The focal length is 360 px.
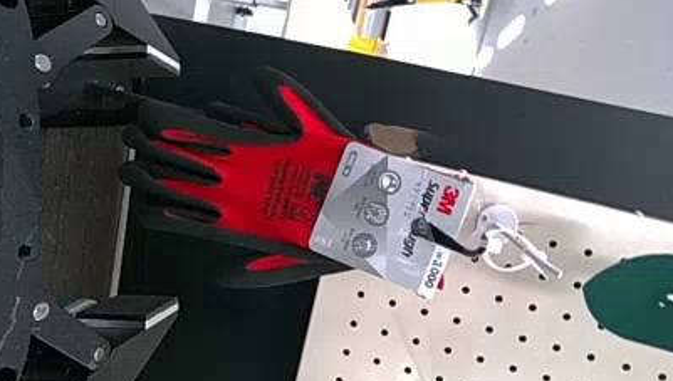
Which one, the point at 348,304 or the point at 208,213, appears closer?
the point at 208,213

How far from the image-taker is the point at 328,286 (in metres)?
0.33

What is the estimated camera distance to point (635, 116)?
1.063 feet

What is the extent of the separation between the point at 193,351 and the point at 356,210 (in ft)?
0.99

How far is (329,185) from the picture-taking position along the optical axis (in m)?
0.24

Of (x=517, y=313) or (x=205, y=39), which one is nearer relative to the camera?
(x=517, y=313)

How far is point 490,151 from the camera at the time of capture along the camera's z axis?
1.151 feet

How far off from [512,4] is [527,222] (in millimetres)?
1413

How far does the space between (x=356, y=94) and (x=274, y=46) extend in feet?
0.32

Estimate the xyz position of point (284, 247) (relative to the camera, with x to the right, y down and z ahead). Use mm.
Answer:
(-34, 38, 241)

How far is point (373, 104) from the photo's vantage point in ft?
1.20

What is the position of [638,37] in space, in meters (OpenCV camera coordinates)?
(1.142, -0.578, 1.329)

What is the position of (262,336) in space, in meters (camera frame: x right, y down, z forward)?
(-0.080, 0.160, 0.399)

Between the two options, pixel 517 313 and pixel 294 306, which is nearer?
pixel 517 313

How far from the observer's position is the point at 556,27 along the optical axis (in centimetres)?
136.6

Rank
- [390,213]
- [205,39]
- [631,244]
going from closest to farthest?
[390,213] → [631,244] → [205,39]

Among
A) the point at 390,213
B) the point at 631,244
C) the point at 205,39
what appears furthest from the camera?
the point at 205,39

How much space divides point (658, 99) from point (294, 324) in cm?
165.8

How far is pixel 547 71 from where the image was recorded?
1.38 metres

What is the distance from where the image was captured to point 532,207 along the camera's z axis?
11.81 inches

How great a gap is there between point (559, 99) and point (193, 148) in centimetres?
32.3

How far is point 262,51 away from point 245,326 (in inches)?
11.63

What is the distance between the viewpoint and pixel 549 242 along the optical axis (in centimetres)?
30.1
